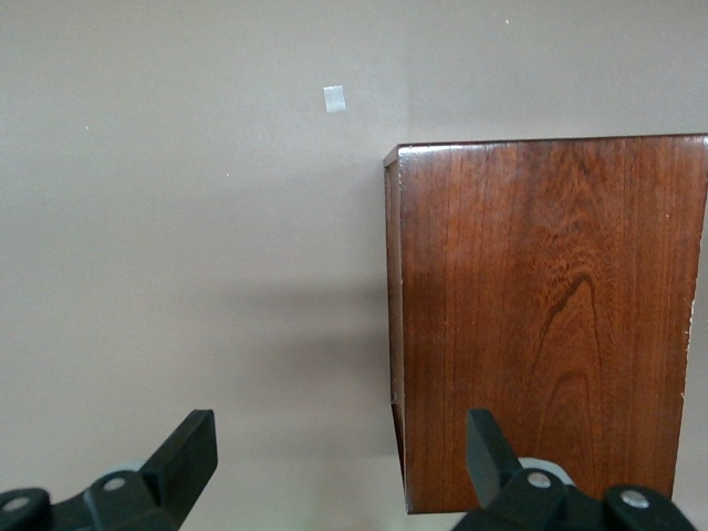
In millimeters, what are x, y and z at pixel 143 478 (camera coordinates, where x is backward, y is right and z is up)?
(-115, -58, -57)

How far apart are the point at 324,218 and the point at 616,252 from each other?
332mm

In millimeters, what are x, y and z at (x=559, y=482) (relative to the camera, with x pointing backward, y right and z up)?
(-106, 50, -53)

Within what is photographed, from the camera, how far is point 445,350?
372 mm

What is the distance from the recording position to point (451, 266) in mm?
358

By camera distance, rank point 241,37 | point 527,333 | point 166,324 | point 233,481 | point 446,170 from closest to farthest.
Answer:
1. point 446,170
2. point 527,333
3. point 241,37
4. point 166,324
5. point 233,481

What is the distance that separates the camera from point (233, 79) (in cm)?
52.2

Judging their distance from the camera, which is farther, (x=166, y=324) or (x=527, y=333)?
(x=166, y=324)

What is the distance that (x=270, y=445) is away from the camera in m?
0.619

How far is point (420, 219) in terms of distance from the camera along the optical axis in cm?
35.0

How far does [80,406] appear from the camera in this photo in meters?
0.605

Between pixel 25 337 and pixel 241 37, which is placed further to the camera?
pixel 25 337

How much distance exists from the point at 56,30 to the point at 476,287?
0.569 m

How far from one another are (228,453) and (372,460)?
21.0cm

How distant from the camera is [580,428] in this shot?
1.274ft

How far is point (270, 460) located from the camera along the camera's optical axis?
0.624 metres

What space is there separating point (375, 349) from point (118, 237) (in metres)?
0.372

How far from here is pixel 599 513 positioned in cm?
9.8

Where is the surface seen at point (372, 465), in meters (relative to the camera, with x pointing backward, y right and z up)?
(-0.628, 0.022, -0.286)

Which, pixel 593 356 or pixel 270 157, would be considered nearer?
pixel 593 356

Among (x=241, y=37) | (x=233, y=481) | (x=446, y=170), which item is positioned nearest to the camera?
(x=446, y=170)

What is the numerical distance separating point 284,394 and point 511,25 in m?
0.559

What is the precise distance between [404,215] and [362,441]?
1.313 ft
